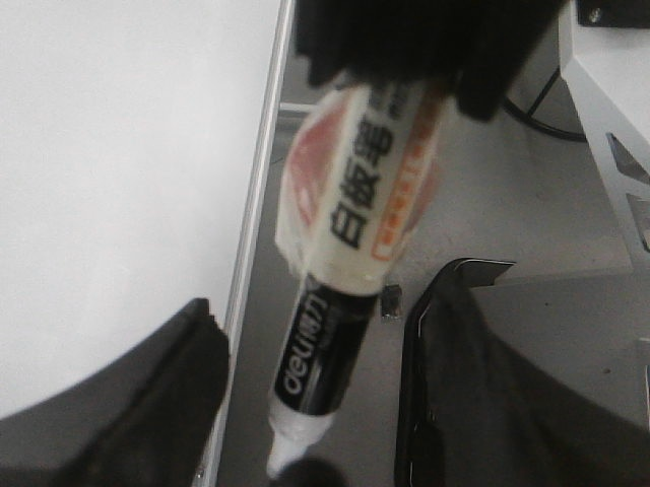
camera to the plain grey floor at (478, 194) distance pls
1.21 metres.
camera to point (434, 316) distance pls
0.11 metres.
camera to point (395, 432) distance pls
1.02 metres.
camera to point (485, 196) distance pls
1.21 metres.
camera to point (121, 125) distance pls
0.31 metres.
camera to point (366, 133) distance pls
0.08 metres.
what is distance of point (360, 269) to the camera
0.09 metres.
